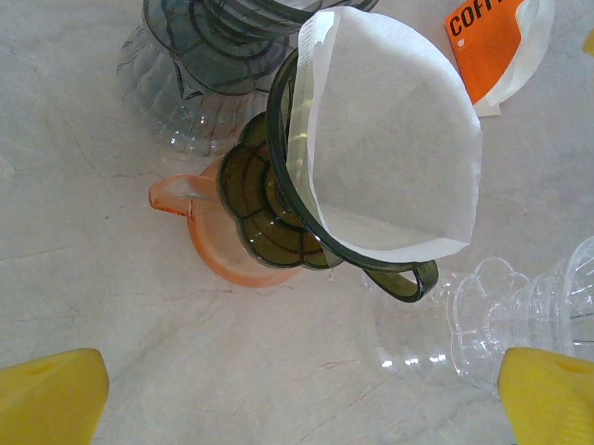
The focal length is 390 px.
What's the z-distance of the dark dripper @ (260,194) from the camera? The dark dripper @ (260,194) sits about 21.7 centimeters away.
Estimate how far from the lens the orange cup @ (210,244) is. I'd say 28.3 centimeters.
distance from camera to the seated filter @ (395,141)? The camera is 19.6 centimeters from the seated filter @ (395,141).
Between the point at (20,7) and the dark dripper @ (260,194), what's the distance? It's about 21.7 centimeters.
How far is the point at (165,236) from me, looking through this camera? I'd estimate 27.7 centimeters.
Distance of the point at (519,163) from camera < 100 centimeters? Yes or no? Yes.
